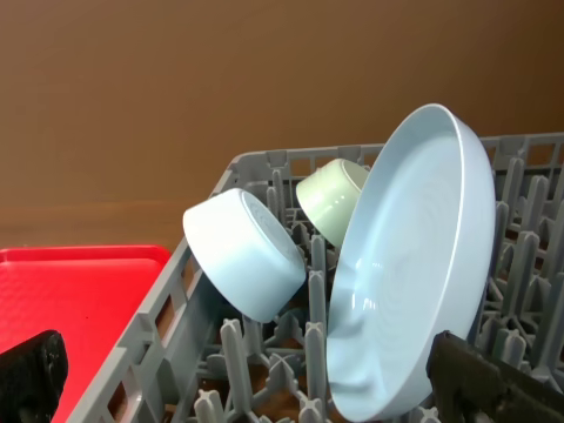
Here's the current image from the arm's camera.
Input: How far does the camera sit from the surface at x=415, y=26, in cm? A rough figure will do. Return JSON.
Output: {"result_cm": 50}
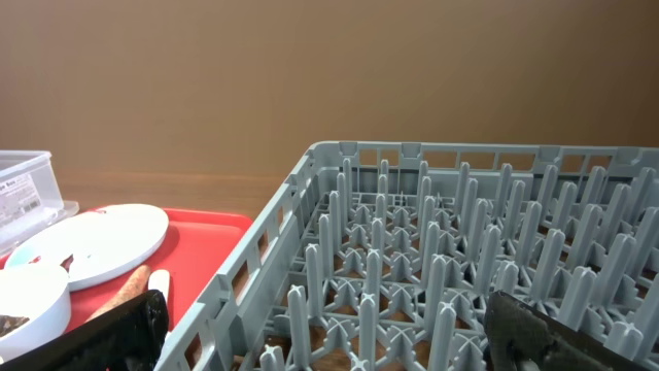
Input: How far does the camera sit from the surface at x=281, y=331, in cm? A rough figure will do. Return JSON.
Output: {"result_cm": 31}
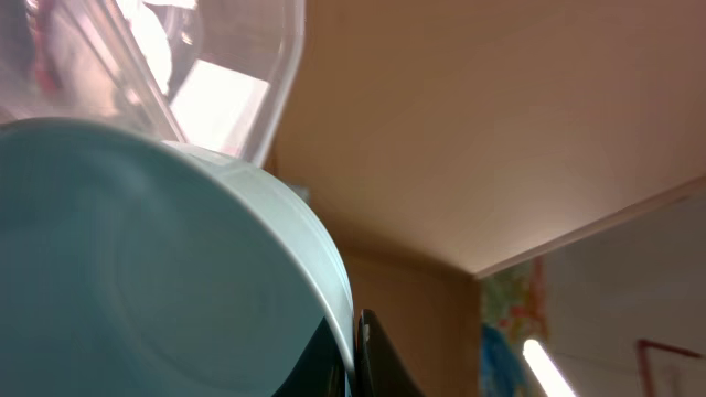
Input: How far does the camera sit from the surface at x=684, y=344, in cm? A rough figure will do. Return JSON.
Output: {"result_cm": 188}
